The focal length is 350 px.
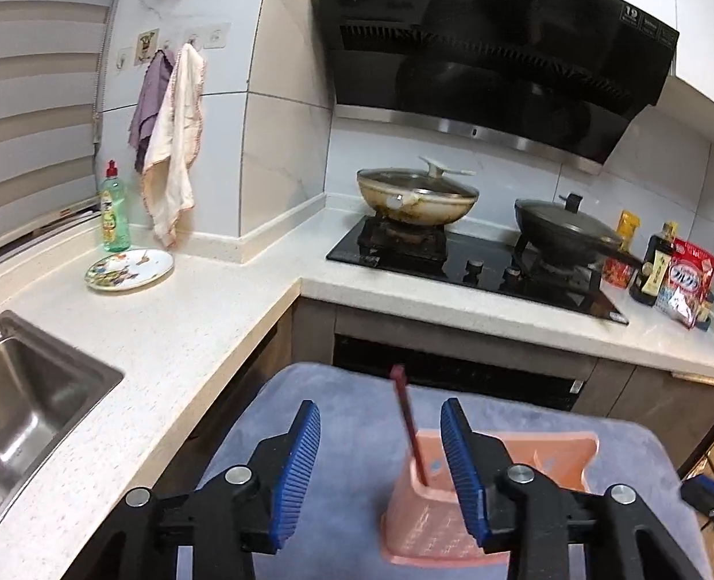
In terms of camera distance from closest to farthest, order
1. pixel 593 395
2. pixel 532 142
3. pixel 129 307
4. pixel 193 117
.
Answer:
1. pixel 129 307
2. pixel 193 117
3. pixel 593 395
4. pixel 532 142

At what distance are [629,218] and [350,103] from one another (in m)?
1.03

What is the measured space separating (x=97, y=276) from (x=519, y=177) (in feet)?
3.96

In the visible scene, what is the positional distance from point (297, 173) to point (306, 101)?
207mm

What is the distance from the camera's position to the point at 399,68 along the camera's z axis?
85.9cm

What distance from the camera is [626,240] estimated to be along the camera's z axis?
98.2cm

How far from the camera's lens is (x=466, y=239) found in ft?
3.52

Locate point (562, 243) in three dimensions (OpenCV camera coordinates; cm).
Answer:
(48.9, -12.0, 74.3)

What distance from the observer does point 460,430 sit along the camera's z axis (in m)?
0.10

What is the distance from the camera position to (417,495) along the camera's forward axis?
0.21 metres

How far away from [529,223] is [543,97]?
396 mm

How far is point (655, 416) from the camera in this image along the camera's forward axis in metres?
0.65

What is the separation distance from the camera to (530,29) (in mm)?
581

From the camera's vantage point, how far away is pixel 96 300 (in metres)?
0.53

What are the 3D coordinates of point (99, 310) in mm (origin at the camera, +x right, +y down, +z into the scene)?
(-451, 27, 498)

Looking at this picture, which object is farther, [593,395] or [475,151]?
[475,151]

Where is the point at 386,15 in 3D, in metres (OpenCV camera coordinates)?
(0.059, -0.667, 0.662)

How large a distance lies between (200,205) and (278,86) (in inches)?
12.29

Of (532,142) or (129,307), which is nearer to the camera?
(129,307)

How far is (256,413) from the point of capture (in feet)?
1.42

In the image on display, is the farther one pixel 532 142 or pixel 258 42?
pixel 532 142

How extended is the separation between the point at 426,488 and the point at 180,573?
0.828 ft

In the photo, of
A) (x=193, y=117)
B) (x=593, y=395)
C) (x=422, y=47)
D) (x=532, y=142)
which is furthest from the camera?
(x=532, y=142)
